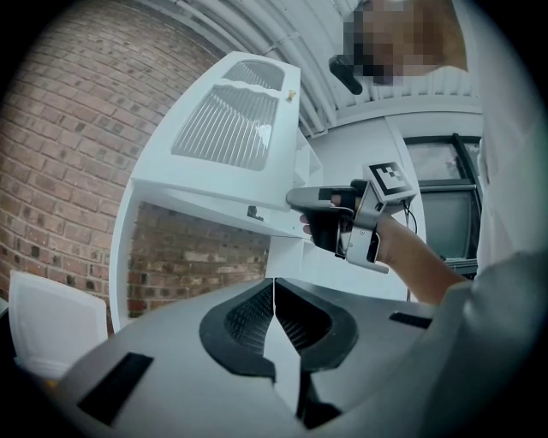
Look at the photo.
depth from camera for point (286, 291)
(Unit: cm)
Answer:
8.7 centimeters
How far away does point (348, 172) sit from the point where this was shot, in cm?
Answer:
118.8 centimeters
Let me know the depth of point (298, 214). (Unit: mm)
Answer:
732 millimeters
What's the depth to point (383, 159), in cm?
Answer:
100.2 centimeters
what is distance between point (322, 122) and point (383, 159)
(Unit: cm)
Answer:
77.5 centimeters
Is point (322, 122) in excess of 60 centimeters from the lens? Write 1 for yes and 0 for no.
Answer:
1
